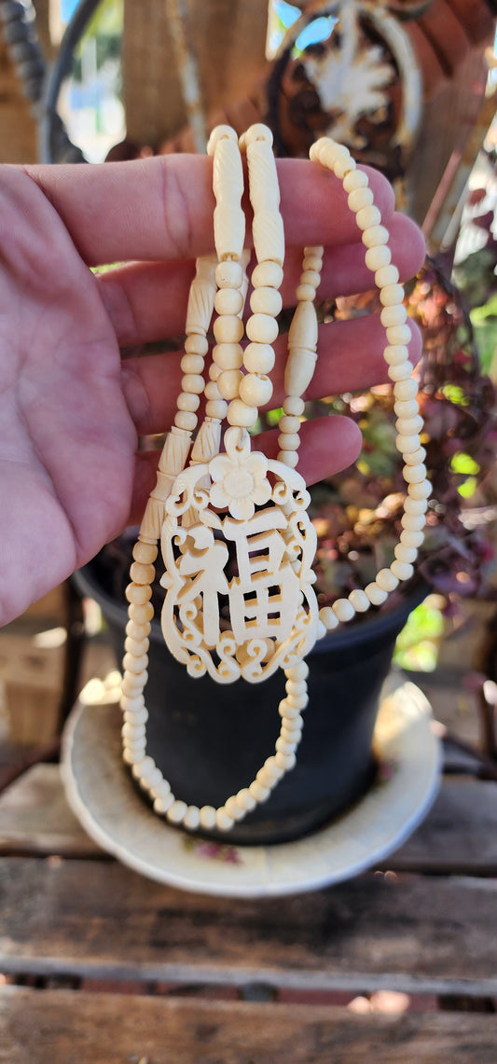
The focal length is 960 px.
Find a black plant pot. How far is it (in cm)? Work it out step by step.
Pixel: (250, 724)
Endpoints: (148, 708), (371, 737)
Apparent span = √((371 − 148)² + (737 − 708)²) = 225 px
Real span ≈ 10.8 cm
Distance = focal length × real span / apparent span = 960 × 10.8 / 225 = 46.1 cm
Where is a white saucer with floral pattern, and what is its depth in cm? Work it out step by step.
Pixel: (256, 865)
Endpoints: (77, 817), (432, 798)
Apparent span = √((432 − 77)² + (817 − 798)²) = 356 px
Real span ≈ 17.8 cm
Distance = focal length × real span / apparent span = 960 × 17.8 / 356 = 48.0 cm
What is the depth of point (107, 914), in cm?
45.9
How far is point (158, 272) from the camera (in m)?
0.40
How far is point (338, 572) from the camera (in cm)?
43.9
